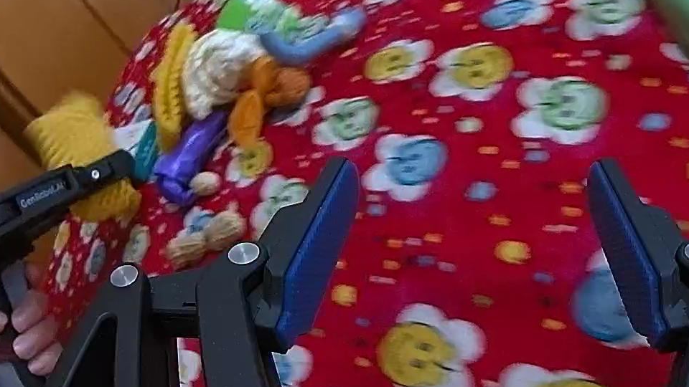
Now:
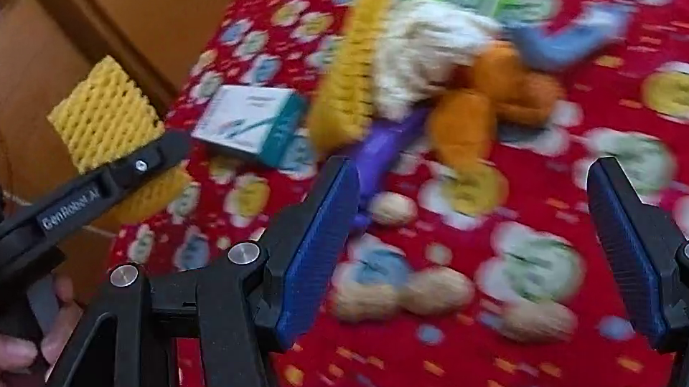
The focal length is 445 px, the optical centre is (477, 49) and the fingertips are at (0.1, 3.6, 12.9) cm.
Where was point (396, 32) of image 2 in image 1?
[197, 55]
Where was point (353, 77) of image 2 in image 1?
[168, 90]
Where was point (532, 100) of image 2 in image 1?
[281, 86]
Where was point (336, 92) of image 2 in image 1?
[158, 100]
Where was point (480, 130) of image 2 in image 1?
[255, 117]
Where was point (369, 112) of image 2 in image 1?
[182, 114]
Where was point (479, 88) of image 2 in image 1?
[255, 88]
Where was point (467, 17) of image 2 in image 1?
[243, 37]
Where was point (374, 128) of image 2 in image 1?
[189, 128]
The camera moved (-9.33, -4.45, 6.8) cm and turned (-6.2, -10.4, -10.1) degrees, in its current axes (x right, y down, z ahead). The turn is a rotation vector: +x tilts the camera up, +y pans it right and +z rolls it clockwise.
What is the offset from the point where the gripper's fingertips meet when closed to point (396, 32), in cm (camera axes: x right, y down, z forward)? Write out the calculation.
In image 1: (197, 55)
Lens distortion: too large to triangulate
Depth by eye ≈ 20.7 cm
Right of the camera = (x - centre x) · depth / focal length = (396 - 477) · 20.7 / 445 = -3.8 cm
Down from the camera = (y - centre y) · depth / focal length = (32 - 49) · 20.7 / 445 = -0.8 cm
Offset = (right, down, depth) - fingertips = (-3.8, -0.8, 20.7) - (0.1, 3.6, 12.9) = (-3.9, -4.4, 7.8) cm
Would closing now pinch that exact spot? no
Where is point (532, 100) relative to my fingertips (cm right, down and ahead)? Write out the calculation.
In image 1: (281, 86)
Lens distortion: too large to triangulate
Depth by eye ≈ 19.3 cm
Right of the camera = (x - centre x) · depth / focal length = (532 - 477) · 19.3 / 445 = 2.4 cm
Down from the camera = (y - centre y) · depth / focal length = (100 - 49) · 19.3 / 445 = 2.2 cm
Offset = (right, down, depth) - fingertips = (2.4, 2.2, 19.3) - (0.1, 3.6, 12.9) = (2.3, -1.4, 6.4) cm
Would closing now pinch that exact spot? no
